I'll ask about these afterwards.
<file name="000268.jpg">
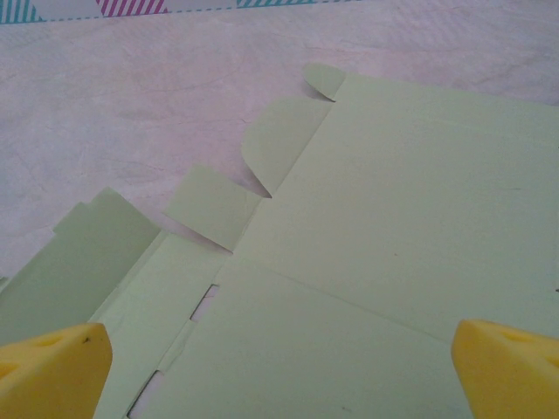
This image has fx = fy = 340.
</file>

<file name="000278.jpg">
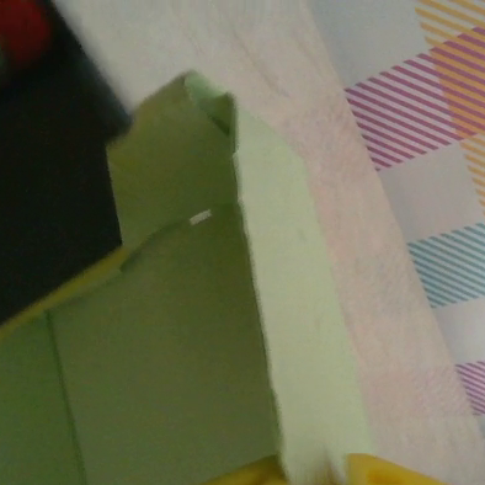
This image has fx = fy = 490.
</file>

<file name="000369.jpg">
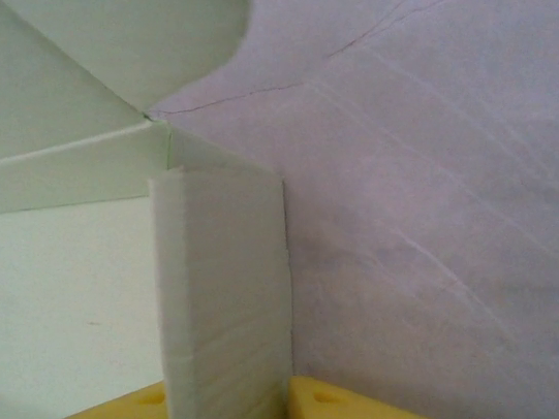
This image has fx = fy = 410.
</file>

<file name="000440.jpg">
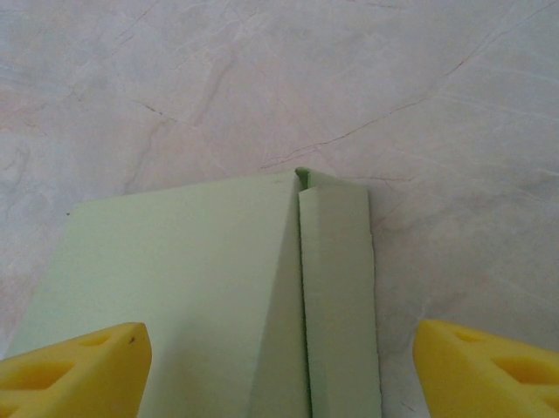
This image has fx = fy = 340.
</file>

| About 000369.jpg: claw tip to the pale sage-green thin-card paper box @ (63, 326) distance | 7.8 centimeters |
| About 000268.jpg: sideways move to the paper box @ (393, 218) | 6.1 centimeters right |
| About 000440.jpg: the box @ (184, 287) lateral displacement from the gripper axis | 3.0 centimeters left |
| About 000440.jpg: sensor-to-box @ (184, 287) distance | 10.8 centimeters |
